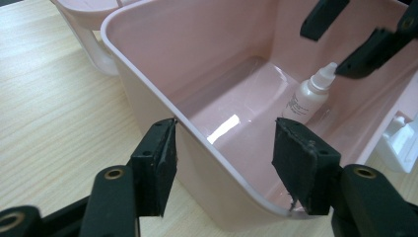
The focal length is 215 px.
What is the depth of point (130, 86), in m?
0.13
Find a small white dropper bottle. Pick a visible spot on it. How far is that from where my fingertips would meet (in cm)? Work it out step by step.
Where the fingertips would meet: pixel (227, 133), depth ≈ 11.4 cm
Small white dropper bottle: pixel (306, 99), depth ≈ 21.8 cm
Forward = object depth − fingertip depth = 21.8 − 11.4 = 10.4 cm
Right of the fingertips ≈ 9.0 cm
Down from the fingertips ≈ -2.7 cm
Straight-line distance = √(forward² + right² + down²) = √(10.4² + 9.0² + (-2.7)²) = 14.0 cm
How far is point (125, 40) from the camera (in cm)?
14.4
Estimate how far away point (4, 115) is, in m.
0.23
